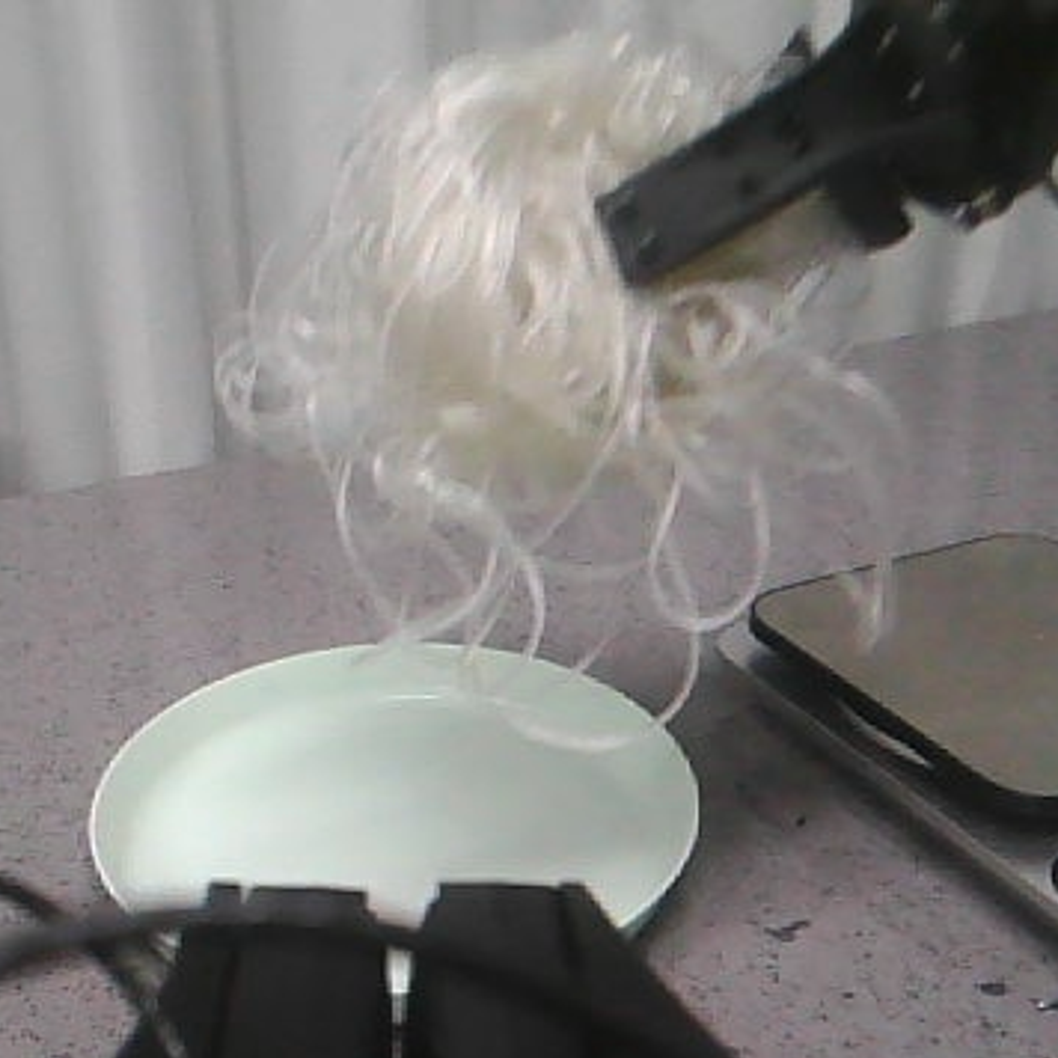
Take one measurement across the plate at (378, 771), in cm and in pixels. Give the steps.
Real span ≈ 18.4 cm
Opposite edges: (106, 775), (697, 791)
Span in the image = √((697 − 106)² + (791 − 775)²) = 591 px
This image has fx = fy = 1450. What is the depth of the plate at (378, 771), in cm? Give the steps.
Depth = focal length × real span ÷ span in the image = 1450 × 18.4 ÷ 591 = 45.1 cm
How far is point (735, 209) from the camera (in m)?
0.30
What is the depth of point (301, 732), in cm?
50.7
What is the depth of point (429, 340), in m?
0.32
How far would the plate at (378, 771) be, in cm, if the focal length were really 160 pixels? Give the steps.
Depth = focal length × real span ÷ span in the image = 160 × 18.4 ÷ 591 = 5.0 cm
